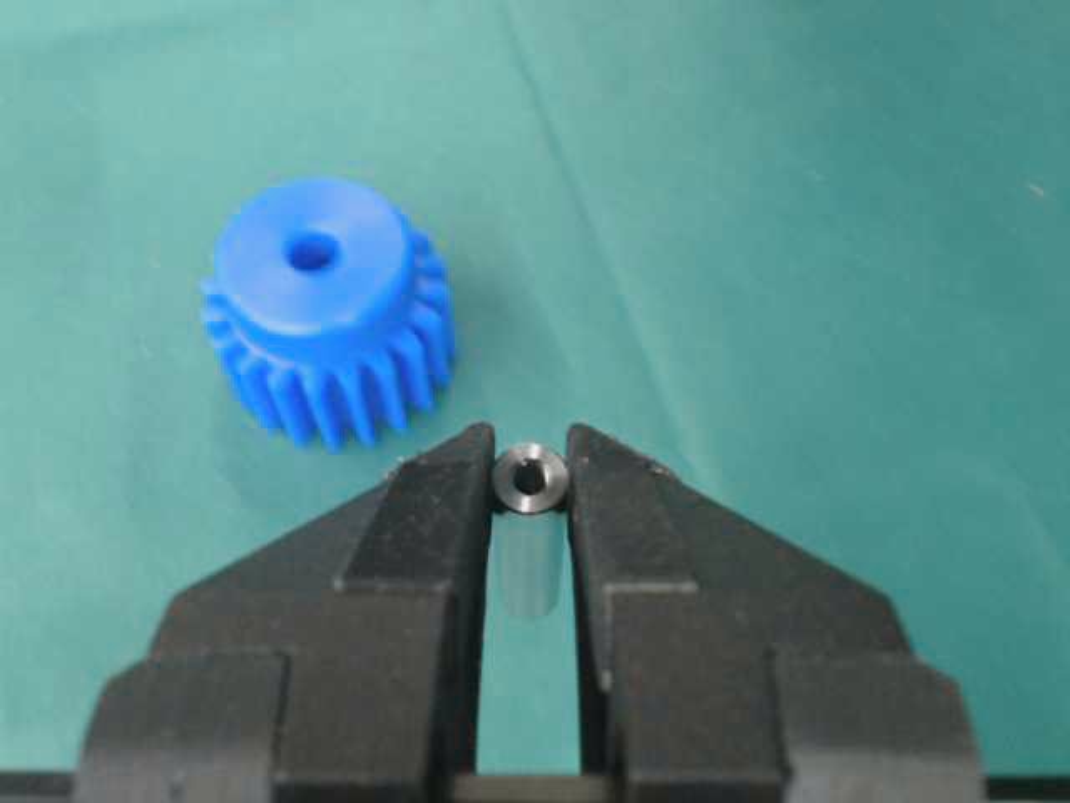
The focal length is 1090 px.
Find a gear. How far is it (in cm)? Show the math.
Location: (328, 310)
Edge pixels: (270, 189), (386, 422)
Span in the image = sqrt((386 - 270)^2 + (422 - 189)^2) = 260 px
Actual span: about 6.8 cm
Distance = focal length * actual span / span in the image = 1090 * 6.8 / 260 = 28.5 cm
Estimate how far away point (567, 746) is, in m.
0.25
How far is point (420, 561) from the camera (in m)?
0.10
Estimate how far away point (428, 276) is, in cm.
28.6
